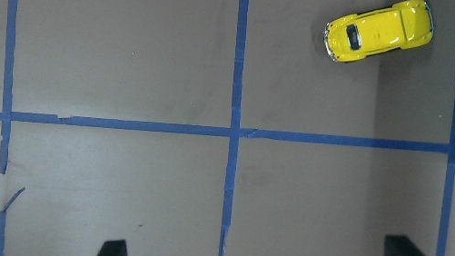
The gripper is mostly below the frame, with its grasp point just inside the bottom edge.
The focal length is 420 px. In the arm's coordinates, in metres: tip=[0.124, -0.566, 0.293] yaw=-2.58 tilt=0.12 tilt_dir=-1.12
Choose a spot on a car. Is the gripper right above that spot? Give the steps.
Car: pixel (402, 25)
Where the gripper would land: (230, 150)
Error right in the image ≈ 0.174 m
Error up in the image ≈ 0.126 m
Image right, in the arm's axes = (cos(yaw), sin(yaw)) = (cos(-2.58), sin(-2.58)) = (-0.846, -0.533)
Image up, in the arm's axes = (-sin(yaw), cos(yaw)) = (0.533, -0.846)
Move = error right · image right + error up · image up = 0.174 · (-0.846, -0.533) + 0.126 · (0.533, -0.846) = (-0.080, -0.199) m
New position = tip + move = (0.124, -0.566) + (-0.080, -0.199) = (0.044, -0.765) m
Length of the move = √((-0.080)² + (-0.199)²) = 0.214 m
Lined up (within 0.02 m)? 0.214 ≥ 0.02, so no
